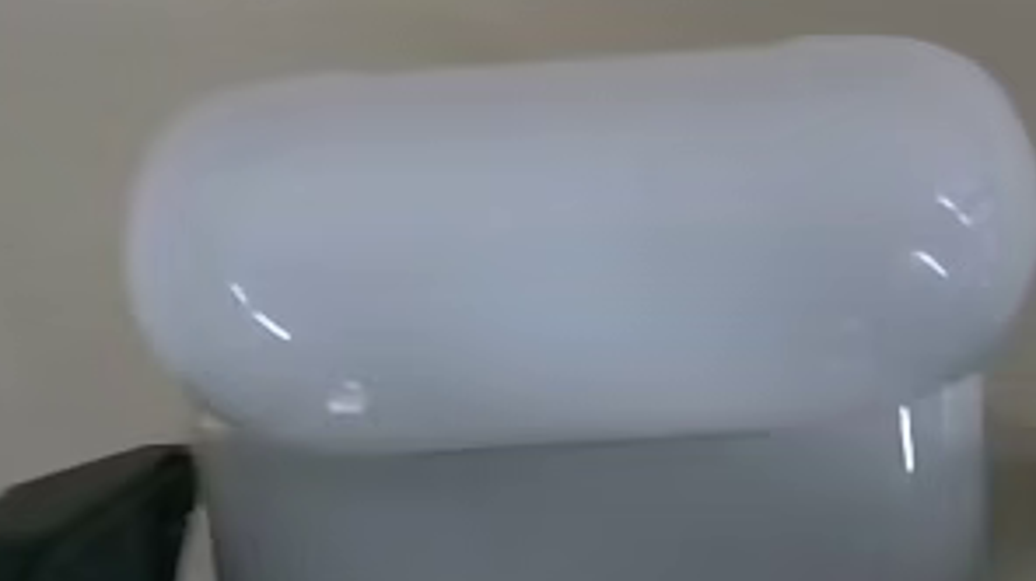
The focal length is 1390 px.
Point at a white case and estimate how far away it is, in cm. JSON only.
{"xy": [586, 442], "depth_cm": 8.1}
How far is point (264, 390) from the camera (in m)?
0.077
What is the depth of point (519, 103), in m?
0.073
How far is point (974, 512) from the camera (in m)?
0.086
